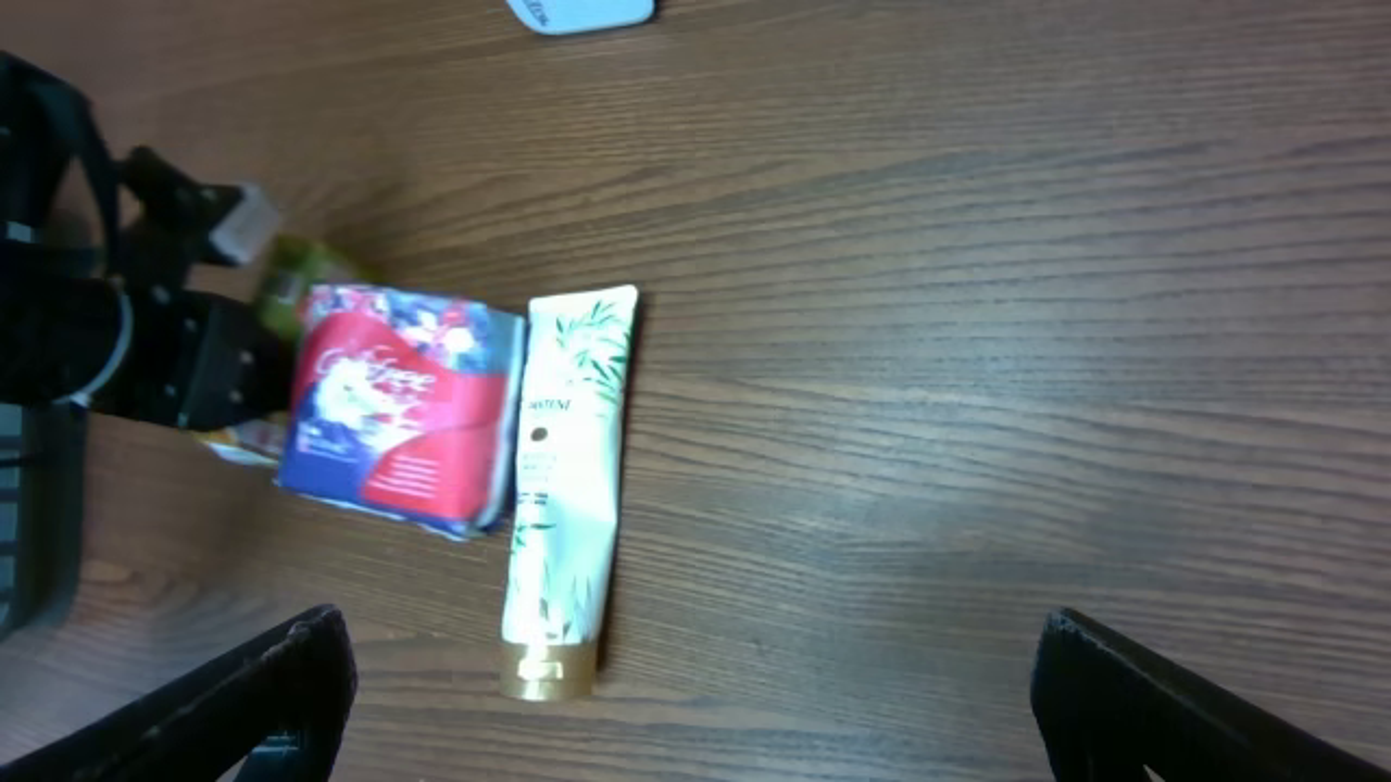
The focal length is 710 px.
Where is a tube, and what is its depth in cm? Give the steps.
Position in the image: (581, 322)
Edge pixels: (548, 699), (583, 294)
Apparent span = √((583 − 548)² + (699 − 294)²) = 407 px
Actual span ≈ 20.8 cm
Distance from the camera = focal length × actual span ÷ apparent span = 710 × 20.8 ÷ 407 = 36.3 cm
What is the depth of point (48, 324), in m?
0.28
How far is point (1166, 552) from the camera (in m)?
0.30
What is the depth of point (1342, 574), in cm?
27.9
